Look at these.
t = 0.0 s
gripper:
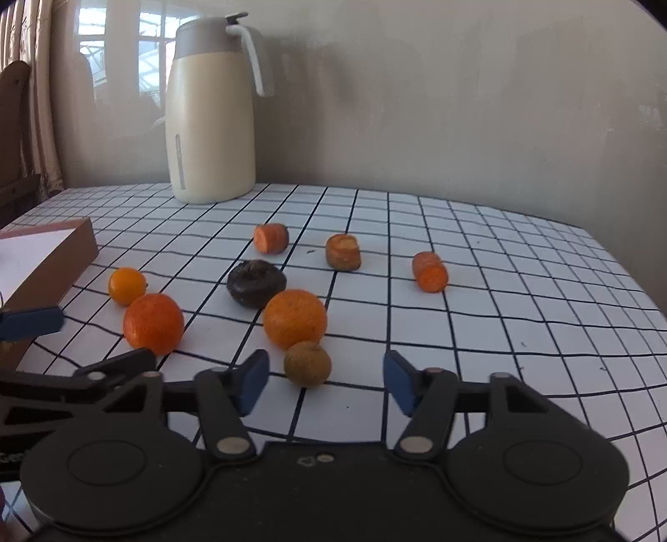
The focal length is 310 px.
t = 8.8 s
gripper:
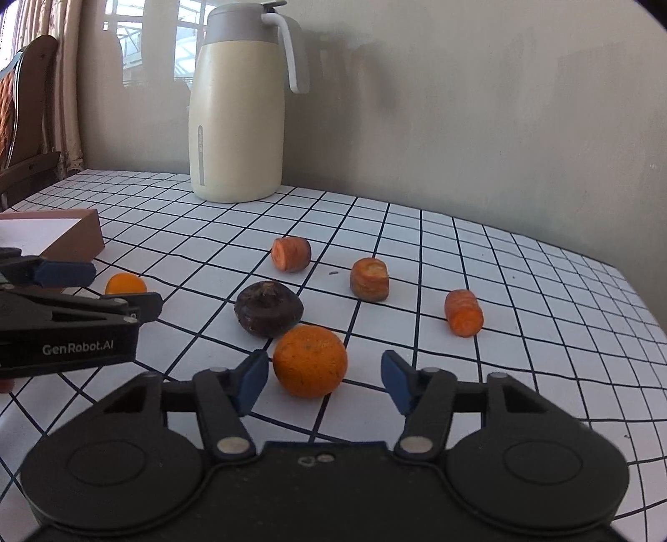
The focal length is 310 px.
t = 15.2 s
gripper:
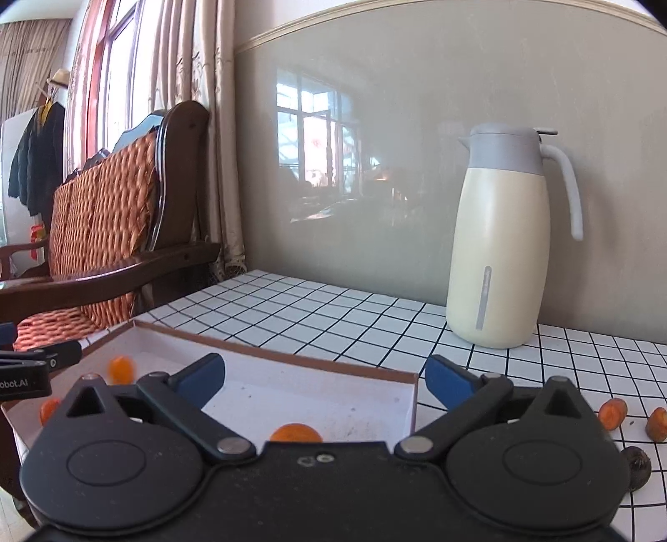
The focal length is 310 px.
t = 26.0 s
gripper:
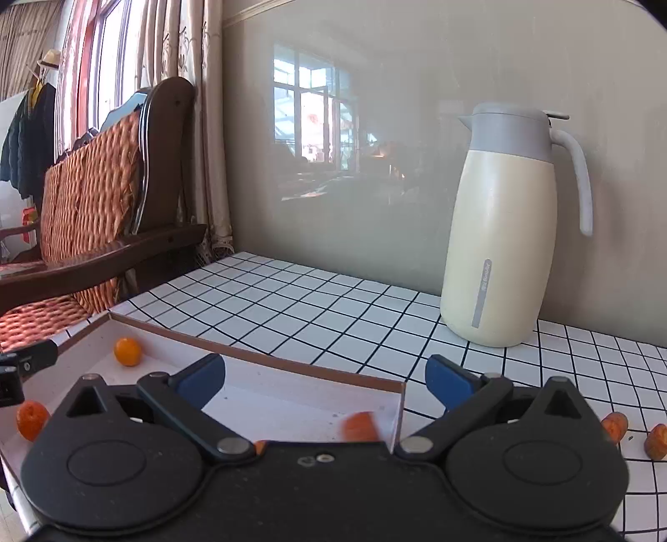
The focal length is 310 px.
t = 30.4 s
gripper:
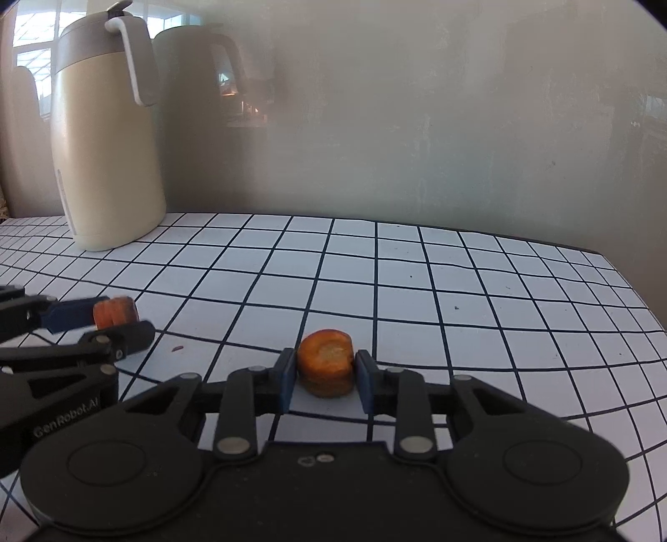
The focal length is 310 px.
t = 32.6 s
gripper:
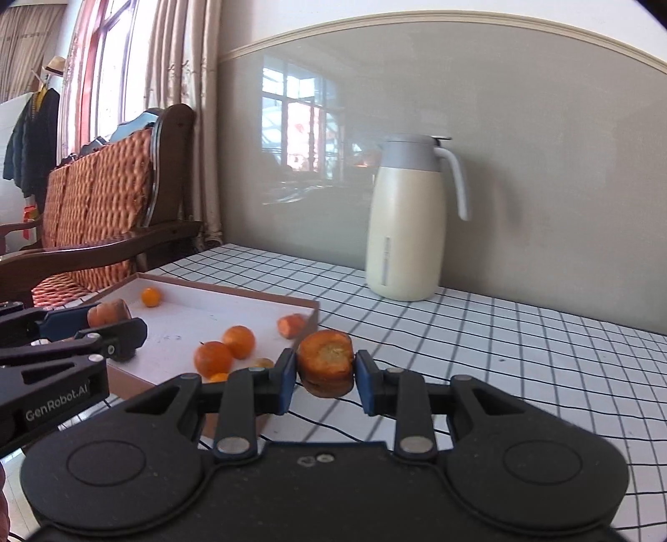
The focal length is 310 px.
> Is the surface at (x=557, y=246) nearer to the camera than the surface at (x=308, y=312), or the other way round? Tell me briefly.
That's the surface at (x=308, y=312).
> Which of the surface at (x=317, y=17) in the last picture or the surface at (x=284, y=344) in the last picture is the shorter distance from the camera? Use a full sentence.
That would be the surface at (x=284, y=344) in the last picture.
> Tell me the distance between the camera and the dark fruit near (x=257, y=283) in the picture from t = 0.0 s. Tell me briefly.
Roughly 21.9 cm.
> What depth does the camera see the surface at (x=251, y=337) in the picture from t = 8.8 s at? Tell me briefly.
About 20.1 cm.
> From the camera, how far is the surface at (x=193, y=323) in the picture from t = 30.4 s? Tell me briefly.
20.1 cm or so.
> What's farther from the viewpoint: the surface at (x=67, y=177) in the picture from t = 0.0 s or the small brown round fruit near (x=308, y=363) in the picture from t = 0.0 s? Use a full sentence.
The surface at (x=67, y=177) in the picture from t = 0.0 s, it's more distant.
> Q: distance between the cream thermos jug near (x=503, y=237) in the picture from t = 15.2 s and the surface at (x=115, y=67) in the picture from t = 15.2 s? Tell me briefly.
I'd say 219.6 cm.
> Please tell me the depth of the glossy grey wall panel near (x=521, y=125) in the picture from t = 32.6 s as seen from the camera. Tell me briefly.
43.1 cm or so.
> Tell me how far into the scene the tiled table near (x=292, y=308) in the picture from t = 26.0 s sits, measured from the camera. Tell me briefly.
Looks like 41.9 cm.
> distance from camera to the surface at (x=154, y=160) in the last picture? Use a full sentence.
The camera is 68.3 cm from the surface at (x=154, y=160) in the last picture.
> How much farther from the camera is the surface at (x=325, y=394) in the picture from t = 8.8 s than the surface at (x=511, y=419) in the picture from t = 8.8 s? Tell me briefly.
About 9.7 cm further away.
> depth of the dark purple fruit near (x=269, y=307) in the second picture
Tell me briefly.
I'd estimate 19.3 cm.
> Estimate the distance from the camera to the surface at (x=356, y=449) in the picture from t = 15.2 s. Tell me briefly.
Roughly 5.7 cm from the viewpoint.
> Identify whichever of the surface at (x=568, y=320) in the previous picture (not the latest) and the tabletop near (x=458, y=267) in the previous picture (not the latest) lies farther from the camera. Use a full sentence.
The tabletop near (x=458, y=267) in the previous picture (not the latest) is more distant.
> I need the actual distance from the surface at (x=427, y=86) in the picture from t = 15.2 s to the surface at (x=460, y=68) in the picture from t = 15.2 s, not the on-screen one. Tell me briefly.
Looks like 6.9 cm.
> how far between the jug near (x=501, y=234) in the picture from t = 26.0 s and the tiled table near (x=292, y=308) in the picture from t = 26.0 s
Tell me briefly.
Close to 27.7 cm.
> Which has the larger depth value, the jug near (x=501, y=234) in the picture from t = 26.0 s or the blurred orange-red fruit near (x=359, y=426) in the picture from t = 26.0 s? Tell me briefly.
It's the jug.
